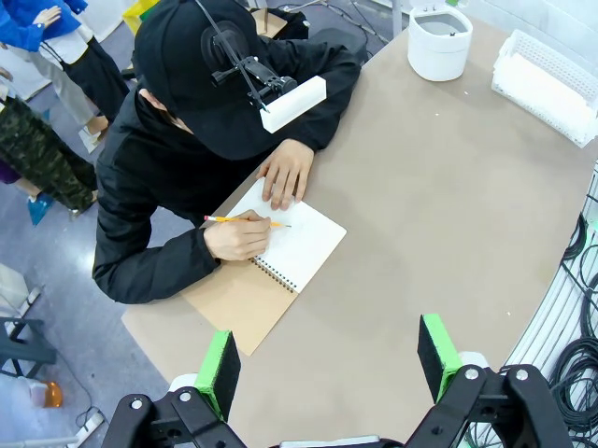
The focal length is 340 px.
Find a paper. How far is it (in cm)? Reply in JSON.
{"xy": [300, 247], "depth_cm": 59.8}
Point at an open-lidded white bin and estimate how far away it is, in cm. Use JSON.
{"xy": [431, 42], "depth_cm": 58.7}
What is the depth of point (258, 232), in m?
0.567
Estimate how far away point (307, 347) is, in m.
0.535
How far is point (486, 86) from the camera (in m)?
0.661
